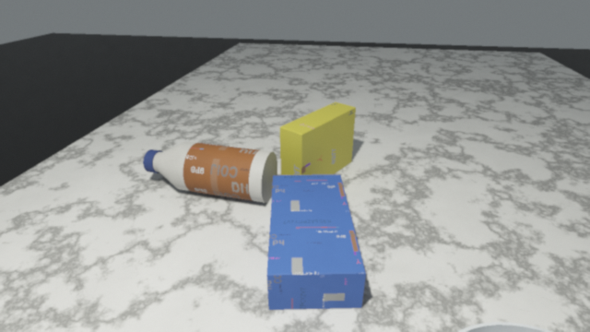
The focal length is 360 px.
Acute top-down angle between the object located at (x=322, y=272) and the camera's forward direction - 1°
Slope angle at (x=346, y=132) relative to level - 90°
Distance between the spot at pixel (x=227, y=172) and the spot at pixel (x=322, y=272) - 18 centimeters
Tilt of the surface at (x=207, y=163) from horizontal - 46°
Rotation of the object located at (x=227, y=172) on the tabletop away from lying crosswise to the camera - 15°
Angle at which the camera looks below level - 30°
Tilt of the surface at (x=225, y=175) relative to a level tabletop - 67°
